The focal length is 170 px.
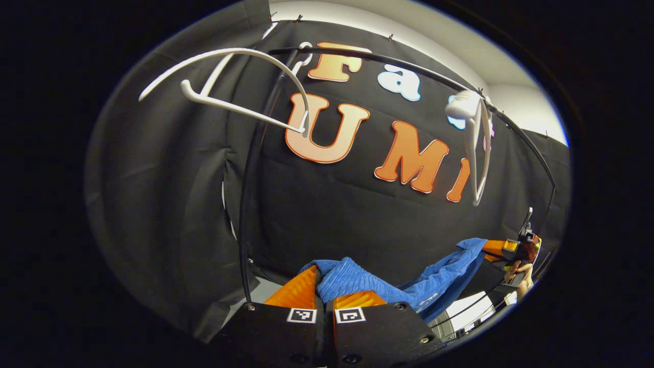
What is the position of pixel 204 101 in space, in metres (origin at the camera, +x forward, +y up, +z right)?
(0.092, 0.084, -0.107)

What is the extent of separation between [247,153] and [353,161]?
48.6cm

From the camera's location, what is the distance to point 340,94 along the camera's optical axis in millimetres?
595

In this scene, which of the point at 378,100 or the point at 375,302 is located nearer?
the point at 375,302

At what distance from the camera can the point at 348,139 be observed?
2.151 ft

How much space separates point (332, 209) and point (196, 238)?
2.227 feet

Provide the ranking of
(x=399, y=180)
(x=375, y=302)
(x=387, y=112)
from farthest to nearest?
1. (x=399, y=180)
2. (x=387, y=112)
3. (x=375, y=302)

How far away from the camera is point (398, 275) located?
949 millimetres

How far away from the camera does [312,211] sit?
0.777 m

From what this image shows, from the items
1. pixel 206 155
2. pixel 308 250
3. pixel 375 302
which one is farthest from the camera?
pixel 308 250

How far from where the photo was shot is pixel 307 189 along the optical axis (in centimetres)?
73.8

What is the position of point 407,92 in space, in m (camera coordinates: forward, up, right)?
(0.595, 0.514, 0.387)

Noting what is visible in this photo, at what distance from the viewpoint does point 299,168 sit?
0.707 meters

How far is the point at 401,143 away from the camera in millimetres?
652

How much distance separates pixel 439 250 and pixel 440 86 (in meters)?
1.182

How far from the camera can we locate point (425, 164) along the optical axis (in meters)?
0.688

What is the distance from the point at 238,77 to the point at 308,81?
1.140 ft

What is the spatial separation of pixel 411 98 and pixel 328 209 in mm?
744

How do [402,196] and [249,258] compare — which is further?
[249,258]

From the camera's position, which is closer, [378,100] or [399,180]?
[378,100]

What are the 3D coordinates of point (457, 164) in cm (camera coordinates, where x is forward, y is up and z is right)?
(69.4, 14.1, 72.6)

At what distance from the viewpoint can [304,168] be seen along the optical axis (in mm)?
707

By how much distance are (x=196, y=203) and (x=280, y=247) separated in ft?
1.810
